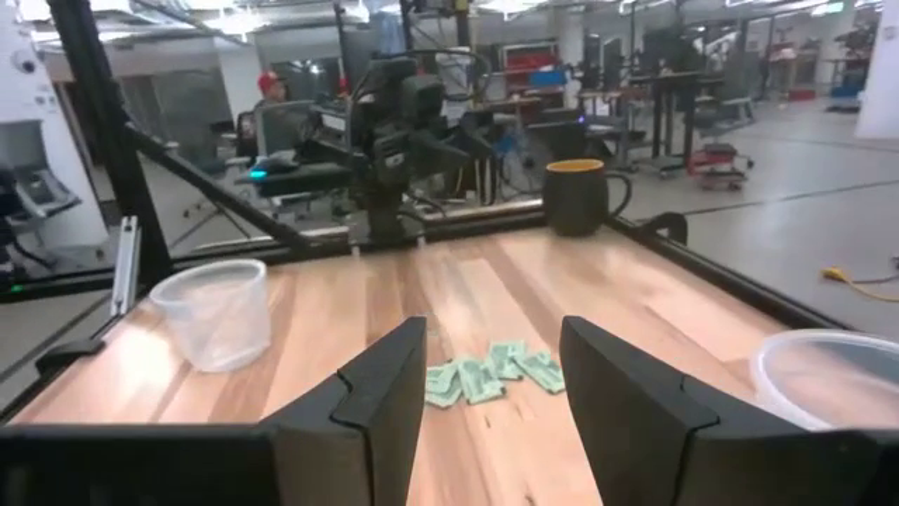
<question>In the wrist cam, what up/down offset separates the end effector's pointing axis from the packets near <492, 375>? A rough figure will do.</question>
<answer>down 188 millimetres</answer>
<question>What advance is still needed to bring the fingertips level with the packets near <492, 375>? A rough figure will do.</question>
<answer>248 millimetres</answer>
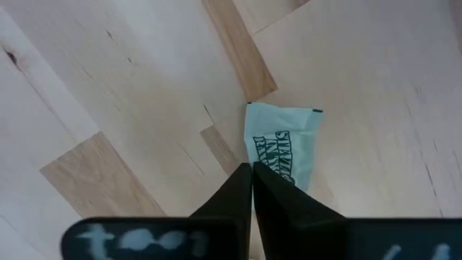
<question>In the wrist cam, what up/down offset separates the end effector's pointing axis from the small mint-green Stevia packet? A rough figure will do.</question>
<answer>up 13 millimetres</answer>
